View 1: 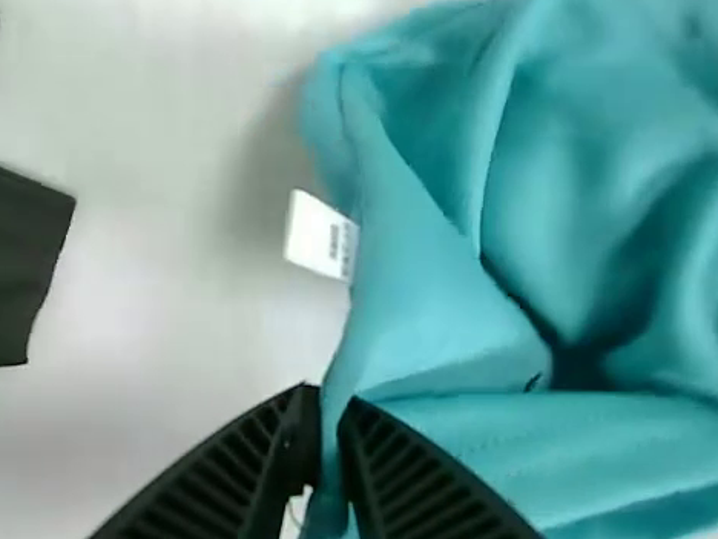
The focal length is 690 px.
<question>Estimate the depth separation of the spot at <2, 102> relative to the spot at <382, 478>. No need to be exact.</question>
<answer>Around 9 cm</answer>
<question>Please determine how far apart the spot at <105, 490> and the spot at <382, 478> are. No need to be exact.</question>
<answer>Around 17 cm</answer>
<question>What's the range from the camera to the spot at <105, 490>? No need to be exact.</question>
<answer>Around 24 cm</answer>
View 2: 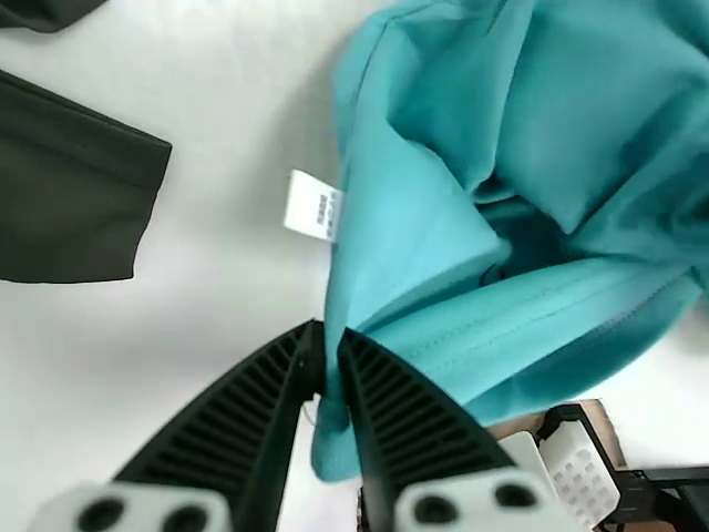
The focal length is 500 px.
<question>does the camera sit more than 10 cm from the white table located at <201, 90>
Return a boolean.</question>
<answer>True</answer>
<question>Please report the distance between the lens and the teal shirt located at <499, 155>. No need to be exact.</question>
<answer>Around 16 cm</answer>
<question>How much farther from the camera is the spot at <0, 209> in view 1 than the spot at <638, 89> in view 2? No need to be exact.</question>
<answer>5 cm</answer>
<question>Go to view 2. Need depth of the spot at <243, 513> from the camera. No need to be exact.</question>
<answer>Around 8 cm</answer>
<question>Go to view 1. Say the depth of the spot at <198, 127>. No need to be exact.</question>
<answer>Around 19 cm</answer>
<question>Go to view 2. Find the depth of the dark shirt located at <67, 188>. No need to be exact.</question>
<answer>Around 18 cm</answer>
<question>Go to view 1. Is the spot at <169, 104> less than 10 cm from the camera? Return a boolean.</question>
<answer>False</answer>
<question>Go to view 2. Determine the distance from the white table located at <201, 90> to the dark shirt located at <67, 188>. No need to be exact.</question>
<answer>Around 6 cm</answer>
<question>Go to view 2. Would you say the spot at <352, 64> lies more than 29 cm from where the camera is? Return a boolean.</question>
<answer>False</answer>
